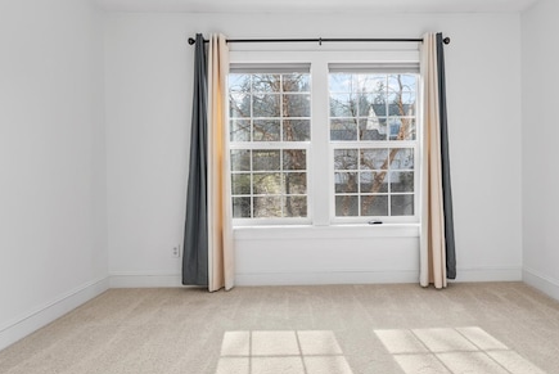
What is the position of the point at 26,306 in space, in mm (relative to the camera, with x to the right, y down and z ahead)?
(-1647, 776, 3331)

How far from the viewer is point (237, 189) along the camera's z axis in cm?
456

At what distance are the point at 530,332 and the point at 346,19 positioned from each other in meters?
3.00

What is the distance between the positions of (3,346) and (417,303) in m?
2.84

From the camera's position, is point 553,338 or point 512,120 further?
point 512,120

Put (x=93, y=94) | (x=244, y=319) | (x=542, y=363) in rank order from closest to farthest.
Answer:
(x=542, y=363) < (x=244, y=319) < (x=93, y=94)

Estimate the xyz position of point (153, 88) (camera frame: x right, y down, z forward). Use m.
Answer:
(-1.14, -0.91, 4.43)

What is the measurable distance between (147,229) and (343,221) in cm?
182

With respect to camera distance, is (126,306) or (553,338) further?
(126,306)

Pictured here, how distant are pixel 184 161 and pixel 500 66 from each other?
3.07m

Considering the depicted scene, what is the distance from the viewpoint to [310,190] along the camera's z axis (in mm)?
4492

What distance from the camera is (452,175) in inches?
170

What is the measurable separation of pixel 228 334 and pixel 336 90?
2413 millimetres

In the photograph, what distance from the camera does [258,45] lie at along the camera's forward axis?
14.4 feet

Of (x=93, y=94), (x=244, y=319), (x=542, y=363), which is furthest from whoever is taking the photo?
(x=93, y=94)

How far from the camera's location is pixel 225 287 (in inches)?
170

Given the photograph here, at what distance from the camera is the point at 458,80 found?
4263mm

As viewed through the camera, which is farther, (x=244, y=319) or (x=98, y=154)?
(x=98, y=154)

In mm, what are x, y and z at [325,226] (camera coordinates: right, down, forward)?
(436, 367, 4423)

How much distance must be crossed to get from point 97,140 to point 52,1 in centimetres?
119

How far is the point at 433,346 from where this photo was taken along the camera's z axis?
289 cm

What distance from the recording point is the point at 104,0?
4107 millimetres

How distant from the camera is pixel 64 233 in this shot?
3783 millimetres
